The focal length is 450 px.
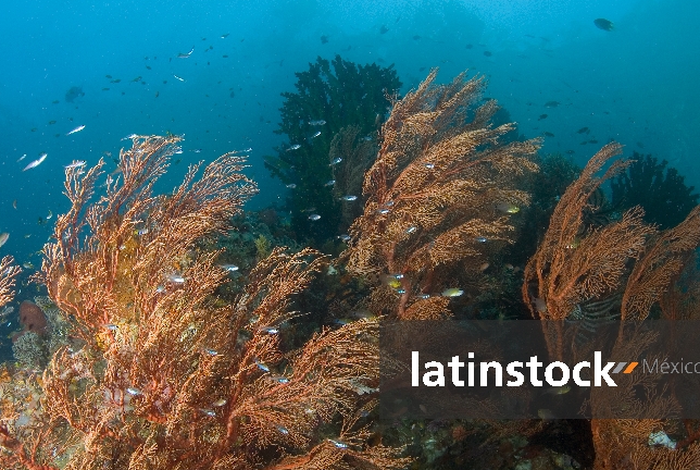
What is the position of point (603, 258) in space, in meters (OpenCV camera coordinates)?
(2.46, 0.23, 4.45)

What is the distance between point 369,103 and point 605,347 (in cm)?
882

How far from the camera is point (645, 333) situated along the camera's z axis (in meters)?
4.17

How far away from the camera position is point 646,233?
4.72 m

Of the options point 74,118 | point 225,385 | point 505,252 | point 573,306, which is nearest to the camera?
point 225,385

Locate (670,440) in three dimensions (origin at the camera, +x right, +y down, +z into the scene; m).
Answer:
(3.04, 1.95, 4.30)

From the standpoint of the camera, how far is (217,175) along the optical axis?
5036 mm

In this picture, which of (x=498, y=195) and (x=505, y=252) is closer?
(x=498, y=195)

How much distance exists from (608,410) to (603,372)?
36 centimetres

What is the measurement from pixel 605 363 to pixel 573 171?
5930 millimetres

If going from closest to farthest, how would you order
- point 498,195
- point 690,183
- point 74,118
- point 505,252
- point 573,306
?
point 573,306, point 498,195, point 505,252, point 690,183, point 74,118

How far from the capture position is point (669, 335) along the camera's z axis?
516cm

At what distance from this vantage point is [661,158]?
125ft

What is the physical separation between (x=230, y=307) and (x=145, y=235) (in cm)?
140

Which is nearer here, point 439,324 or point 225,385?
point 225,385

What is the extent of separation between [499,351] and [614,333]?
1.41 metres

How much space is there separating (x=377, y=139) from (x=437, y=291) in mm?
3601

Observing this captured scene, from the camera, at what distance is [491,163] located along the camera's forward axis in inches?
236

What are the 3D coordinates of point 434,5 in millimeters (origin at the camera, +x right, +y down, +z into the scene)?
(10095, -27635, 56062)

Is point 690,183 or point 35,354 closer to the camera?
point 35,354

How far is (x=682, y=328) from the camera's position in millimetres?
5247

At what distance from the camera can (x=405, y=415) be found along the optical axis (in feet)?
15.8

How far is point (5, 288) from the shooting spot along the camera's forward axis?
340cm
